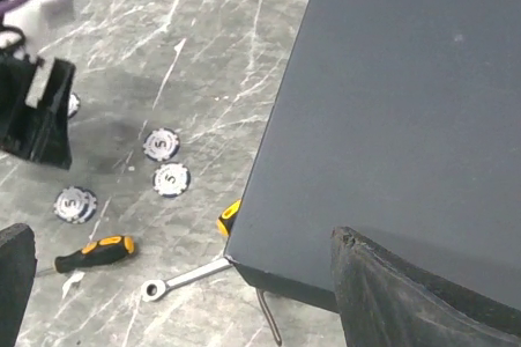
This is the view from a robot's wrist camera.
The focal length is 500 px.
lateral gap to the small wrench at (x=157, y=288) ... Left by 3.5 centimetres.
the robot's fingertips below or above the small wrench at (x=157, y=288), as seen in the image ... Above.
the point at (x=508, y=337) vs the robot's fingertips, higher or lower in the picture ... Lower.
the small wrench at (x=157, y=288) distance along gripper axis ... 14.5 centimetres.
